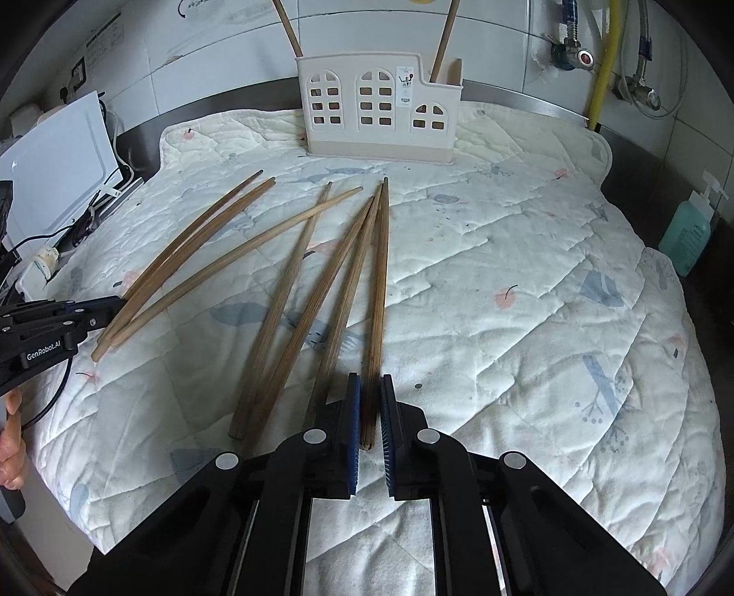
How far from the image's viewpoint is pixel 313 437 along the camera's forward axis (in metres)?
0.077

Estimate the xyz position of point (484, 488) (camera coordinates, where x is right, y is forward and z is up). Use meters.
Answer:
(0.033, 0.064, -0.050)

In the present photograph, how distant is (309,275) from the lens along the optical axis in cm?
17.5

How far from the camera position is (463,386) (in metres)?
0.125

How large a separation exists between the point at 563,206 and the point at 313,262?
0.287 meters

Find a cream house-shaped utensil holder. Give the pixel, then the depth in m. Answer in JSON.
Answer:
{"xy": [376, 110], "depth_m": 0.264}

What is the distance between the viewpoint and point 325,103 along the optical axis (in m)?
0.267

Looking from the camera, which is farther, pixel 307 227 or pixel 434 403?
pixel 307 227

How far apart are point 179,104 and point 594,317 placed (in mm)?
677

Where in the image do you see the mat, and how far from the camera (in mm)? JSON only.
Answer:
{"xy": [528, 275], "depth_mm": 174}

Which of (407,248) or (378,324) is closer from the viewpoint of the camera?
(378,324)

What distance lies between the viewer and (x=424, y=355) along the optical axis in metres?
0.137

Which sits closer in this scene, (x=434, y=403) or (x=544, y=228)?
(x=434, y=403)

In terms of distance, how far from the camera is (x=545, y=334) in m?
0.141

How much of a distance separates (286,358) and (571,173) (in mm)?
457

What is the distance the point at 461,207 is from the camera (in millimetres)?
232

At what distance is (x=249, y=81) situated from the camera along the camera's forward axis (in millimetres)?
317

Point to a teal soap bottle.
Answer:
[691,234]

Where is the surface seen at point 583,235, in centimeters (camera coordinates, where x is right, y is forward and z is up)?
(21.7, 21.4, 7.7)

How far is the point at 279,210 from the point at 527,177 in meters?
0.311
